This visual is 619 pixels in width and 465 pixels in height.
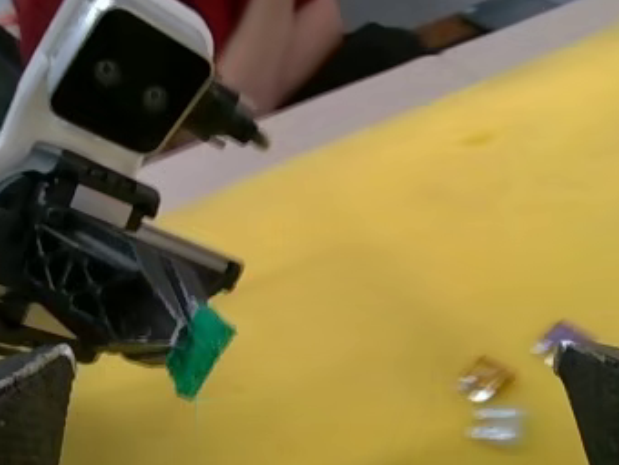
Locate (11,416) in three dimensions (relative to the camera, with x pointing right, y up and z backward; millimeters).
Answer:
(-32, -20, -74)

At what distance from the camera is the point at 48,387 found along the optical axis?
0.283 ft

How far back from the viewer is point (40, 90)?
222 mm

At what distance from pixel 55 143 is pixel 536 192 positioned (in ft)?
0.930

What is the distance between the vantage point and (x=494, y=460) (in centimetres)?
27.5

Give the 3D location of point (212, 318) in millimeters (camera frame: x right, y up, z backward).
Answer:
(-20, -17, -143)

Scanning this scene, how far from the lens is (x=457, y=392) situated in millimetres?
307

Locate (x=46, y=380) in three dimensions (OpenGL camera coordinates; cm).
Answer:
(-3.3, -1.8, -8.5)

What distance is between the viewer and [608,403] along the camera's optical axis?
91 millimetres

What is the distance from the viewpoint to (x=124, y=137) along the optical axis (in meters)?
0.236

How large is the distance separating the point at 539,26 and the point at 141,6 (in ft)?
1.605

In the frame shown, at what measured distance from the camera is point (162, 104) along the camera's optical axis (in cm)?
23.4

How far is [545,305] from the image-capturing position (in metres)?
0.339

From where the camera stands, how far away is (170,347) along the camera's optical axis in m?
0.145

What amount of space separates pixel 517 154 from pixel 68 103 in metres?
0.311

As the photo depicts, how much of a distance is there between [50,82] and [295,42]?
0.784 meters
